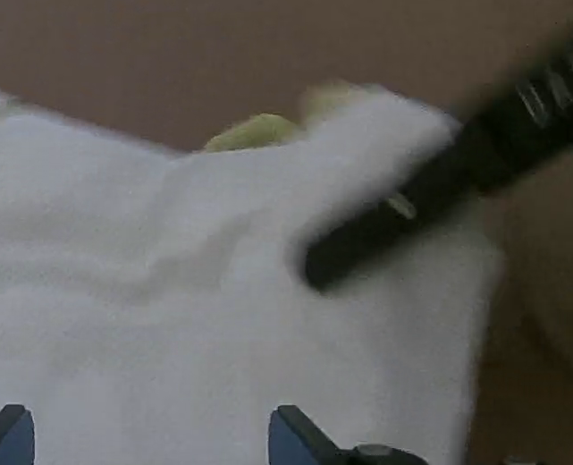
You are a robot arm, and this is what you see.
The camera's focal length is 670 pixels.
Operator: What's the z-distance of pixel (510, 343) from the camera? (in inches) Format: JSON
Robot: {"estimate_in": 10.7}
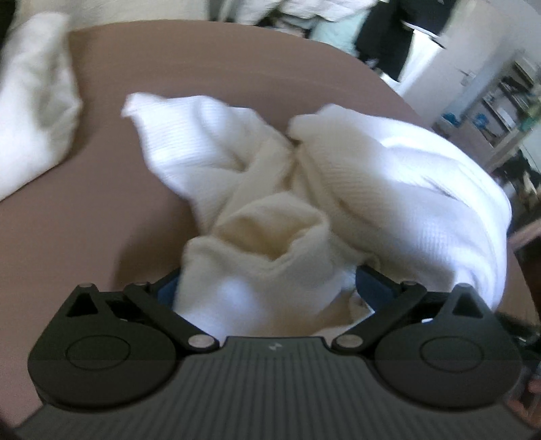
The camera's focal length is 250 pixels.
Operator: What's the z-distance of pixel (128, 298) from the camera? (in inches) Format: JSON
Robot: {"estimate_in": 3.3}
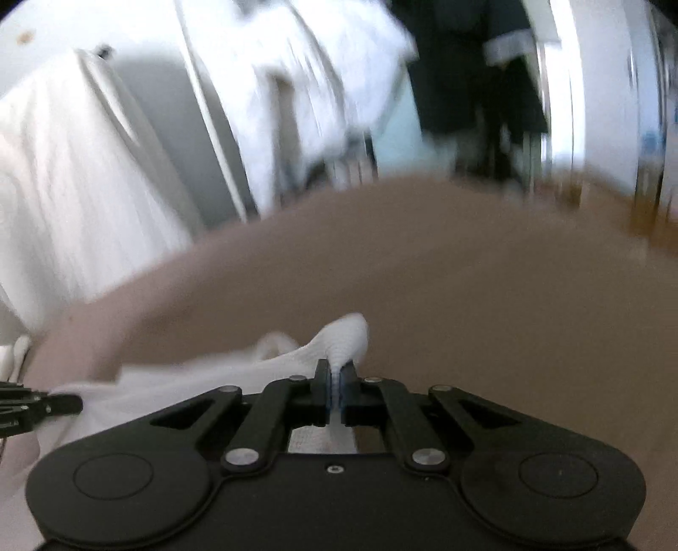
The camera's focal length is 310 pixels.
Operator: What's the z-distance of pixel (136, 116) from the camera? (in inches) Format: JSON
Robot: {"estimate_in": 21.0}
